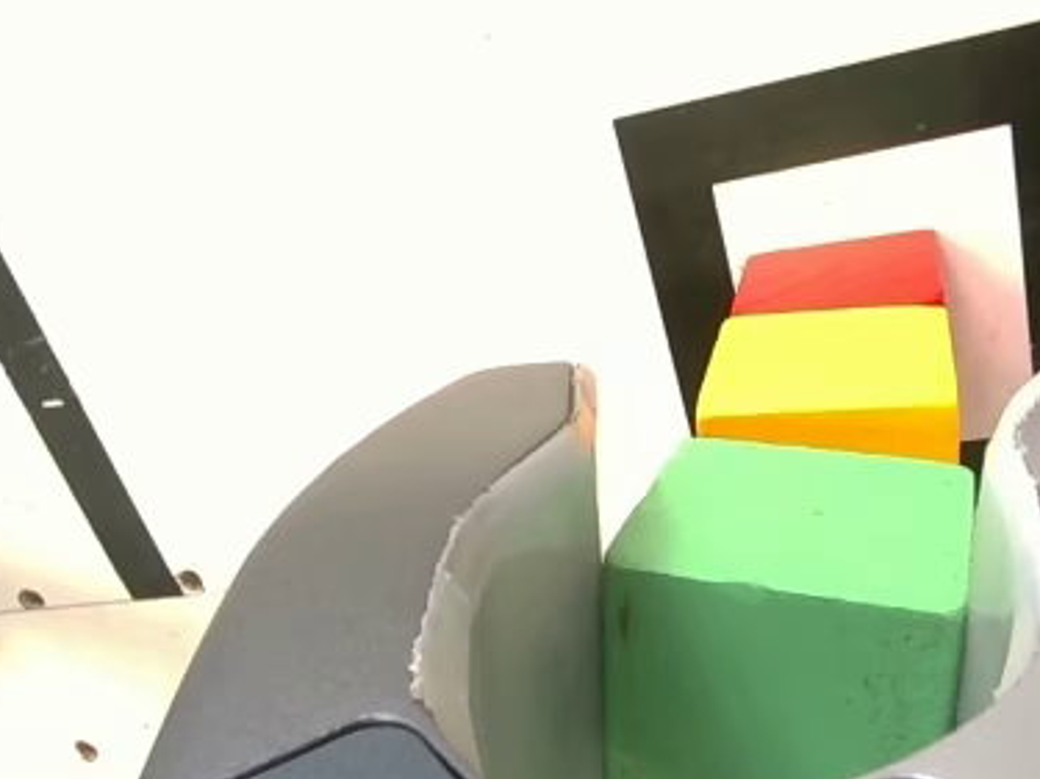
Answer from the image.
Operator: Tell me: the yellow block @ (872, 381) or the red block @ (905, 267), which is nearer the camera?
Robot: the yellow block
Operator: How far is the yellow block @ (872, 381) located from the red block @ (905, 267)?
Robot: roughly 0.052 m
